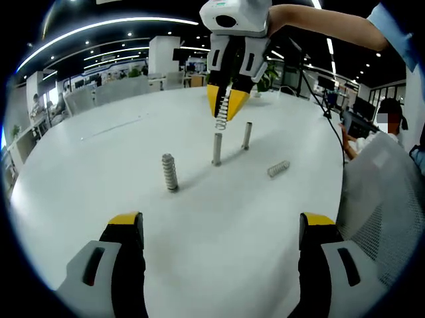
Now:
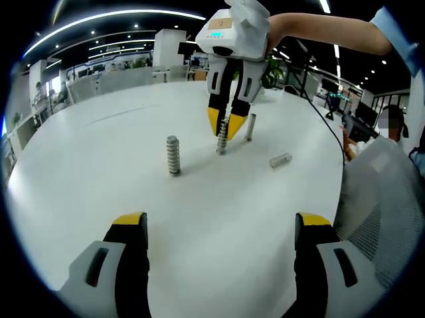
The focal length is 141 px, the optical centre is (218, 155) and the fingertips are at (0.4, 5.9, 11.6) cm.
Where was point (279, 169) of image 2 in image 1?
[278, 177]
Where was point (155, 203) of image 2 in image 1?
[153, 216]
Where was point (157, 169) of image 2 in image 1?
[154, 185]
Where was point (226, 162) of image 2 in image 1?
[223, 174]
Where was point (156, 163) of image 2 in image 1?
[154, 180]
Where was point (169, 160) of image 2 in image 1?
[165, 177]
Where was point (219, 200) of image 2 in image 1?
[217, 214]
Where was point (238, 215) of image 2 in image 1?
[236, 227]
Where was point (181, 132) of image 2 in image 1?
[178, 144]
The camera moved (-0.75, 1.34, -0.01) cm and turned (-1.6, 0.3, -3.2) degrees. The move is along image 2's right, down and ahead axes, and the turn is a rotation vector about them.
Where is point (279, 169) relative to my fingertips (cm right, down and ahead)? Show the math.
In image 1: (278, 177)
Lens distortion: small
Corrected for the turn = (278, 177) rotated by (1.6, -0.3, 3.2) degrees = (276, 176)
Parallax in y = 176 - 169 = 7 px, too small to triangulate
Depth: about 23.3 cm
Right of the camera: about 11.0 cm
Down from the camera: about 2.7 cm
Offset = (right, down, depth) - fingertips = (11.0, 2.7, 23.3) - (0.4, 5.9, 11.6) = (10.6, -3.2, 11.7) cm
If I closed now, would that point be between the fingertips? no
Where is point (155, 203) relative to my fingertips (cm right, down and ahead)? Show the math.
In image 1: (153, 216)
Lens distortion: too large to triangulate
Depth: about 15.2 cm
Right of the camera: about -7.7 cm
Down from the camera: about 5.9 cm
Offset = (right, down, depth) - fingertips = (-7.7, 5.9, 15.2) - (0.4, 5.9, 11.6) = (-8.1, 0.0, 3.6) cm
If I closed now, would that point be between the fingertips? no
